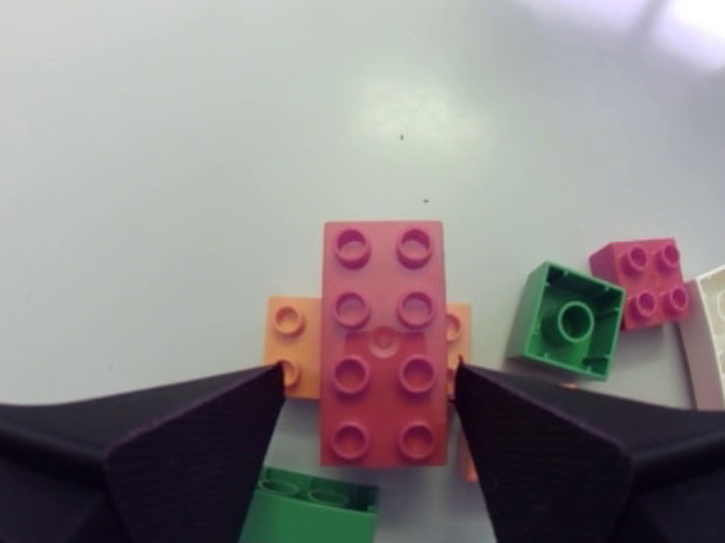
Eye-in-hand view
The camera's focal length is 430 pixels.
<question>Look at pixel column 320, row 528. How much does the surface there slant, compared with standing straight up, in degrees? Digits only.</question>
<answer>90</answer>
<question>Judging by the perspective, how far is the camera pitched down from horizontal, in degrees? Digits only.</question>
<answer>76</answer>
